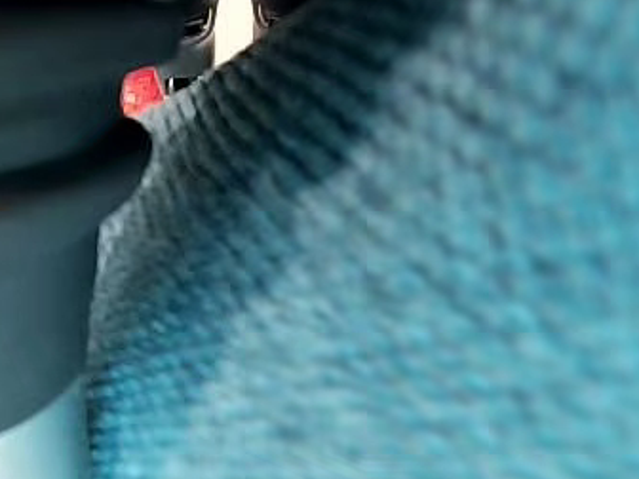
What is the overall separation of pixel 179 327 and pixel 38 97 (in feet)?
0.115

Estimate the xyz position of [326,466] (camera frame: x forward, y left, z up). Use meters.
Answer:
(0.064, 0.000, -0.024)

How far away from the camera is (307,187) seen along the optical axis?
0.066m

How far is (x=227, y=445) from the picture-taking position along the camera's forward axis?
0.226ft

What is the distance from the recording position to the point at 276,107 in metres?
0.070

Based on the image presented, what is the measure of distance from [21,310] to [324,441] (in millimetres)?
36

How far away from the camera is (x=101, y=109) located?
5.9cm

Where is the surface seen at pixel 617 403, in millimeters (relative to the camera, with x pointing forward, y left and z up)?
(48, -22, -12)

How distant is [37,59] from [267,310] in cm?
3.7

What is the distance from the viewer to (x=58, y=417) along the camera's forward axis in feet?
0.234

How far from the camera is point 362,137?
0.204 ft

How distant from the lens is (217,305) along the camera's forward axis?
0.071m

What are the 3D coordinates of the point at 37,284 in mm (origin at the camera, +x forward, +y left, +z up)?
(60, 31, -5)

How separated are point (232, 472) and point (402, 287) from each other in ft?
0.101

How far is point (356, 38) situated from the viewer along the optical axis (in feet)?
0.210

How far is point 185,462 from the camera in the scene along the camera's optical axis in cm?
7.2

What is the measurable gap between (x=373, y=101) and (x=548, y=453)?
36 millimetres
